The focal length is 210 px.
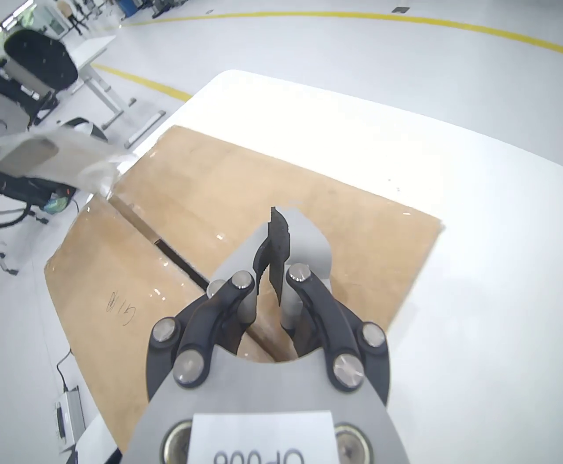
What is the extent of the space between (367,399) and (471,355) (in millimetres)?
256

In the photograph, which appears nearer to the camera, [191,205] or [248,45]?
[191,205]

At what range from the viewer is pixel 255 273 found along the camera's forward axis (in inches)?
3.62

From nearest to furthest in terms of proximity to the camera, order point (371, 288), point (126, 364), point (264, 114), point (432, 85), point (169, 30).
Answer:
point (371, 288)
point (126, 364)
point (264, 114)
point (432, 85)
point (169, 30)

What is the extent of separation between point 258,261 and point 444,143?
37.7 cm

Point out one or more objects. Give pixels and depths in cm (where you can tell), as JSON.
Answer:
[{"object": "white label", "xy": [264, 434]}, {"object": "short handwritten scribble", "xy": [121, 307], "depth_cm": 17.3}]

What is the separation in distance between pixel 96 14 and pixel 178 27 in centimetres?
366.5

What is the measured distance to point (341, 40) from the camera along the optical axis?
1.558 meters

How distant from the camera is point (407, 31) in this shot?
4.554 ft

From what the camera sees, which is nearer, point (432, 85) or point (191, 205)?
point (191, 205)

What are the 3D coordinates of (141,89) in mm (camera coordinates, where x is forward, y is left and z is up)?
(2267, 1462, 1529)

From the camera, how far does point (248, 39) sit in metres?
2.022

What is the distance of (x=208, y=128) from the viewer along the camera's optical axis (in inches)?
20.90

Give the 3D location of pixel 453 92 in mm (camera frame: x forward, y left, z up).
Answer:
(1069, -1010, 744)

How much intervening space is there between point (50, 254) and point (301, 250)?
2.263 meters

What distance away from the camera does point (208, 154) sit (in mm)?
223

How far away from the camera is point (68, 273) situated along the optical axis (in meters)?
0.213

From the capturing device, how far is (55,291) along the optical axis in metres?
0.210
